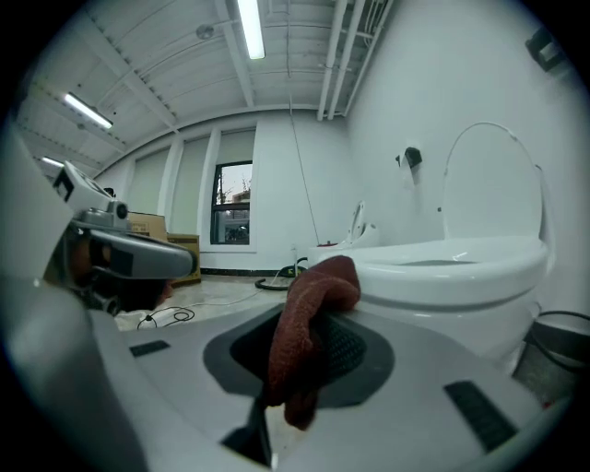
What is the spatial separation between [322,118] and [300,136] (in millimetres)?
526

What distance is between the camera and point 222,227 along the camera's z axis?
193.6 cm

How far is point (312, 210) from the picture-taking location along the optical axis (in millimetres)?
1853

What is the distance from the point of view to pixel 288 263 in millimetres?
1792

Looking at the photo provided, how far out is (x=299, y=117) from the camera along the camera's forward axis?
199.8 cm

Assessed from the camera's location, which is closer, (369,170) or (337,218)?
(369,170)

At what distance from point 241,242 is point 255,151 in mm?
1415

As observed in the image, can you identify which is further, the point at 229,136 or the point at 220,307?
the point at 229,136

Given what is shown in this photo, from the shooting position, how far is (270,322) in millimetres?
80

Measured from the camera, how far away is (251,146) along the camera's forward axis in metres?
2.071

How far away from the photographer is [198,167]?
77.69 inches

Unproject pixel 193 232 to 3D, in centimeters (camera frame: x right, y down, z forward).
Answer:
(-167.8, -3.2, 186.6)

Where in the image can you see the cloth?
[296, 321]

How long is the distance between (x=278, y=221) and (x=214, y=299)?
1188 millimetres

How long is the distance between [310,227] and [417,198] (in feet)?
4.088

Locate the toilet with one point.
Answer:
(461, 276)

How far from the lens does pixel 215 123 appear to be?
1949 mm

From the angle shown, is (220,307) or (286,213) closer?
(220,307)

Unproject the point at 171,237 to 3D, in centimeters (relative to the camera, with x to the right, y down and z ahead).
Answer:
(-118.3, 2.3, 101.6)
